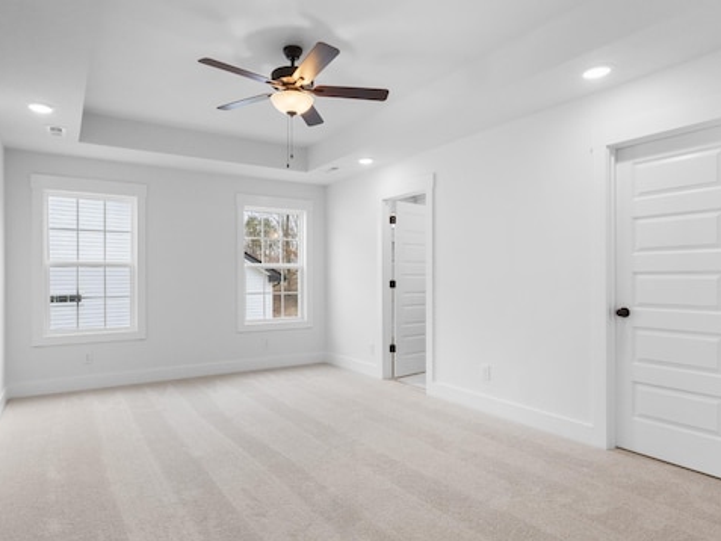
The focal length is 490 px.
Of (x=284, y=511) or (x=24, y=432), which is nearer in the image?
(x=284, y=511)

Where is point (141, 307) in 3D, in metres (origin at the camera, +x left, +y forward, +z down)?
(2.44, 5.32, 0.41)

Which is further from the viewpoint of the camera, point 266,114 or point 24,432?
point 266,114

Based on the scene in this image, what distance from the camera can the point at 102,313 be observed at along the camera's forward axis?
17.0ft

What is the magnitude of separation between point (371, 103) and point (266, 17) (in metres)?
1.64

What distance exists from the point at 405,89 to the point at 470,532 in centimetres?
325

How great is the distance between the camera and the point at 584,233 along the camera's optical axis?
3652 millimetres

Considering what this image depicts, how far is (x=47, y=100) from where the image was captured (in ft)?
10.9

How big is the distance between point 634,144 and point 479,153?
1303 millimetres

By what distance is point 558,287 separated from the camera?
12.6 feet

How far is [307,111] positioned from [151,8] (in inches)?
46.4

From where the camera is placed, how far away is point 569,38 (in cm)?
295

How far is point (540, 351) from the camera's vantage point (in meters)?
3.95

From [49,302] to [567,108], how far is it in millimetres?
5090

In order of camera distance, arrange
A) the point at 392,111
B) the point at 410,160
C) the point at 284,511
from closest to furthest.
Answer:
the point at 284,511 < the point at 392,111 < the point at 410,160

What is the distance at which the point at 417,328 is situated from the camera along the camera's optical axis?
6.06m

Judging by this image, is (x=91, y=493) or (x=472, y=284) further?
(x=472, y=284)

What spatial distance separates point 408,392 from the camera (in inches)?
201

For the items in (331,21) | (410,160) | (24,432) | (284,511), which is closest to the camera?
(284,511)

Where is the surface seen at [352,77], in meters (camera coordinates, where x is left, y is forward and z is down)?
(0.07, 3.84, -1.52)

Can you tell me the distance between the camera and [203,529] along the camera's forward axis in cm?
233

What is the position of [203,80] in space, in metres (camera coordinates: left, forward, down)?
(1.26, 3.81, -1.51)

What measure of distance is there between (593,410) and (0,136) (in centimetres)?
533
